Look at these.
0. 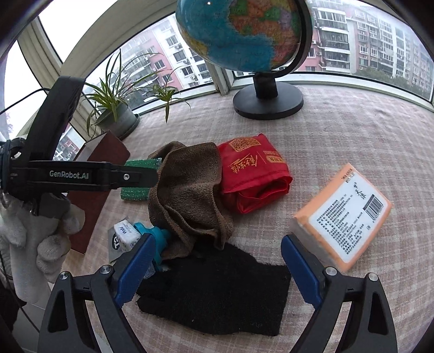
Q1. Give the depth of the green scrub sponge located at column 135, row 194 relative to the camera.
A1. 0.310 meters

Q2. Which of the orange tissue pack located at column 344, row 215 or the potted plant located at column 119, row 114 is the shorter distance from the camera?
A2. The orange tissue pack

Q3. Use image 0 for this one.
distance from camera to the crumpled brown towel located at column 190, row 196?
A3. 0.194 meters

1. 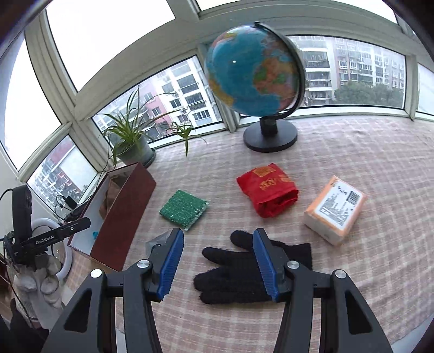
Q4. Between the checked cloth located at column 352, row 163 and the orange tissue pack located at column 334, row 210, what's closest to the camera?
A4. The orange tissue pack

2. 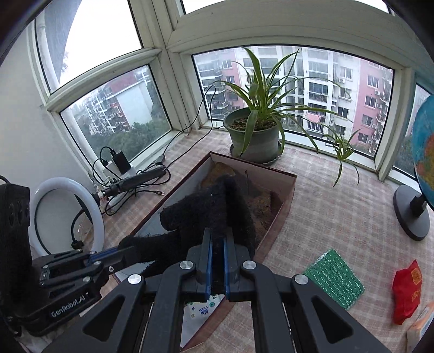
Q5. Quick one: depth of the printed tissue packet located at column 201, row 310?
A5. 0.206 meters

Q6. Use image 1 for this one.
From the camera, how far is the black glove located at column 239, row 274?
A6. 0.239 meters

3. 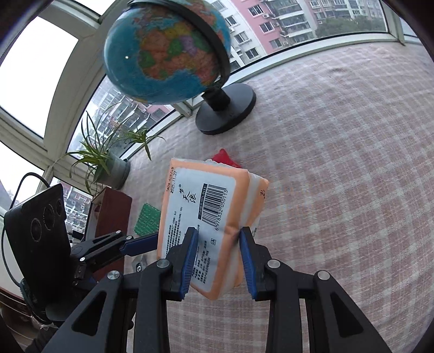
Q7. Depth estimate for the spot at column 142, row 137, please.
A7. 0.496 meters

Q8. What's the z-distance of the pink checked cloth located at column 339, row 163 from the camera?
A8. 0.194 meters

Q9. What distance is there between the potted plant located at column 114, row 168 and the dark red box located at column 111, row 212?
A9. 0.219 meters

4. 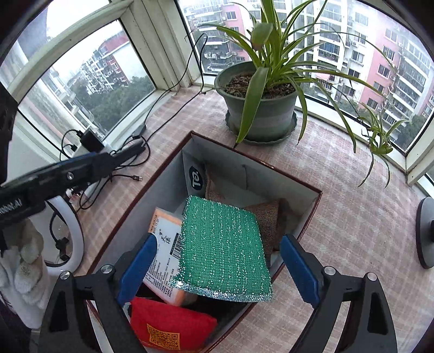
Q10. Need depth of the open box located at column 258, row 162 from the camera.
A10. 0.183 meters

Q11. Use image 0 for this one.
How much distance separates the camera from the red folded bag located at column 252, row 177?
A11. 0.201 meters

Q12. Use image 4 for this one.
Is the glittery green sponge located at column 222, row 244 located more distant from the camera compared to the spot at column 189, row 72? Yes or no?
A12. No

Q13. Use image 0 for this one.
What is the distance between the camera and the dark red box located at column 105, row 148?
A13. 0.324 meters

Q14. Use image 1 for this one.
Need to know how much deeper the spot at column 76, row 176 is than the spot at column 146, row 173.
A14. 0.161 meters

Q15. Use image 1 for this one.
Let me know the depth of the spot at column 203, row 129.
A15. 0.637 meters

